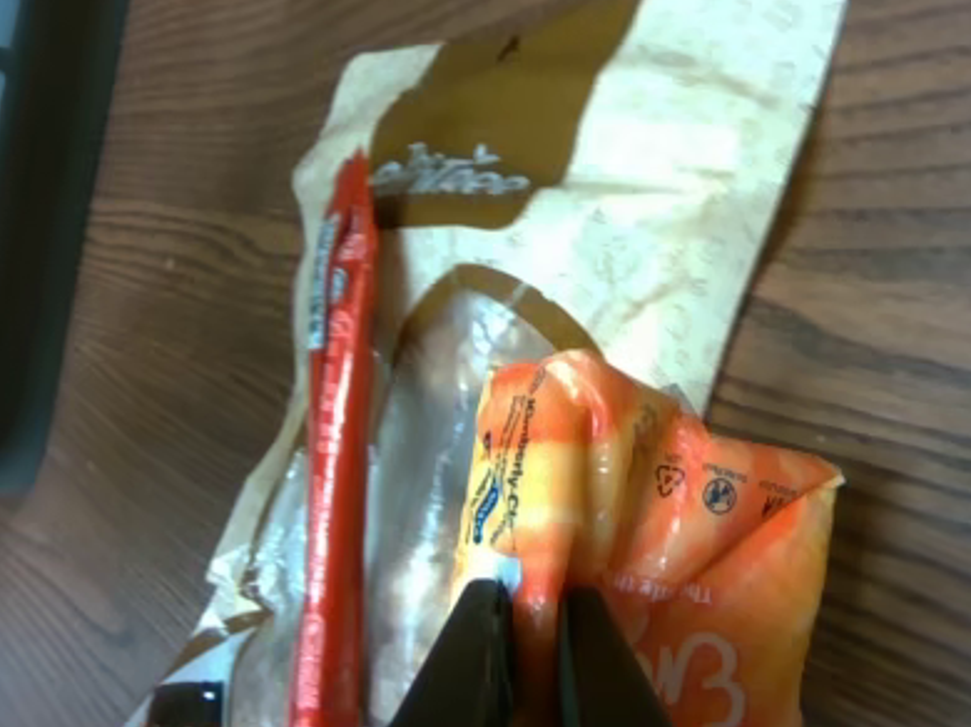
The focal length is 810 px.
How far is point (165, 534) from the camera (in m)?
0.298
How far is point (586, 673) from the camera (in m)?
0.070
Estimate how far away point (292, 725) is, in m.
0.159
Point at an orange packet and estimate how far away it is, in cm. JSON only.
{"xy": [661, 511], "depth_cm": 10.1}
